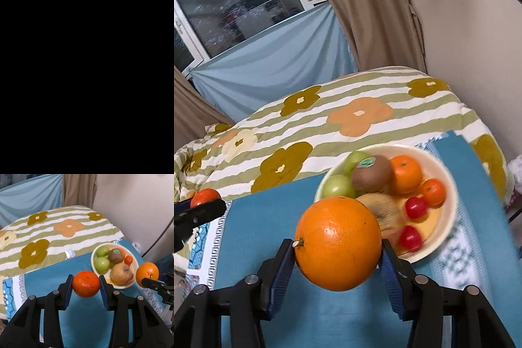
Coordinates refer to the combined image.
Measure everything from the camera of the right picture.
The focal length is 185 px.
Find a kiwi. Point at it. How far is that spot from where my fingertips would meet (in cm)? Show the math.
Where the fingertips would meet: pixel (336, 248), depth ~ 12.9 cm
Kiwi: pixel (372, 174), depth ~ 21.2 cm
Ahead = object depth - fingertip depth = 21.2 - 12.9 = 8.3 cm
Right of the fingertips ~ 4.3 cm
Down from the fingertips ~ -6.4 cm
Total distance = sqrt(ahead**2 + right**2 + down**2) = sqrt(8.3**2 + 4.3**2 + (-6.4)**2) = 11.3 cm
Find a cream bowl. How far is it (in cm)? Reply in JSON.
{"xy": [449, 178], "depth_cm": 22.0}
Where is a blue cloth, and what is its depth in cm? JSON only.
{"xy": [335, 338], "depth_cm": 18.5}
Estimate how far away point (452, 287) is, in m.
0.17
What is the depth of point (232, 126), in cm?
141.2
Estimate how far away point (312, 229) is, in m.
0.10
